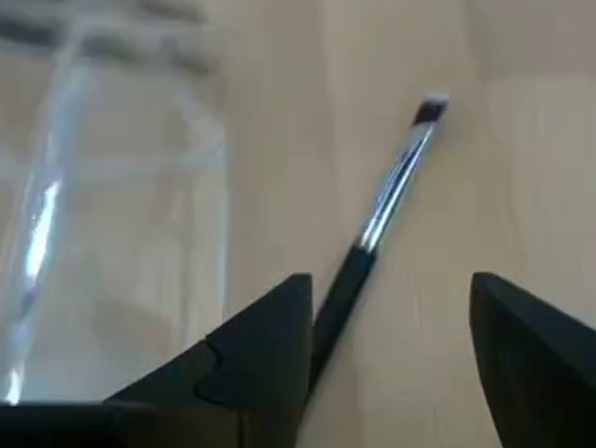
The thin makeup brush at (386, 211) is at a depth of 159 mm.
